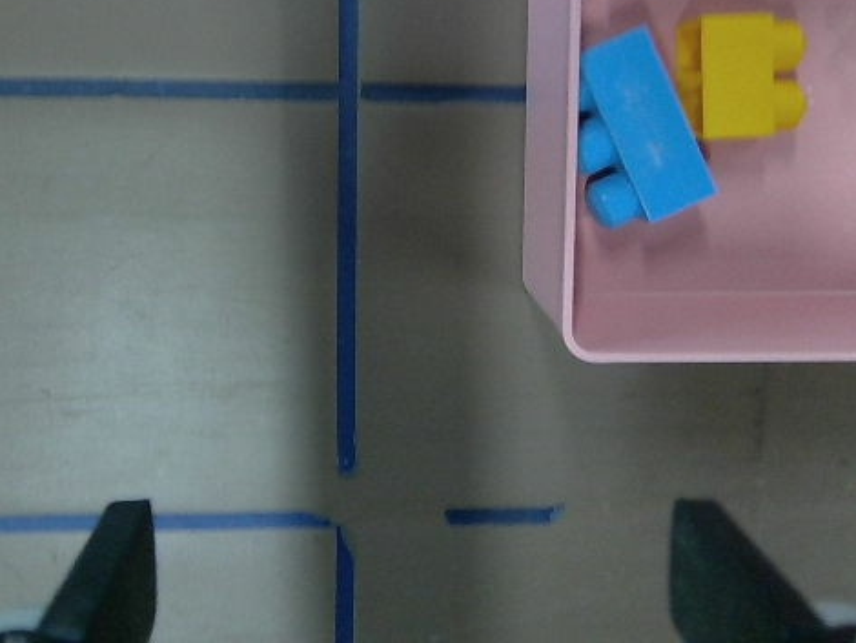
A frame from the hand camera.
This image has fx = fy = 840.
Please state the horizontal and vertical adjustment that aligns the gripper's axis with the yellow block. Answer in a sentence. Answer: Shift it 17.6 centimetres right and 10.2 centimetres up.
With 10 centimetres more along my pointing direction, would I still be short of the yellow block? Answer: Yep
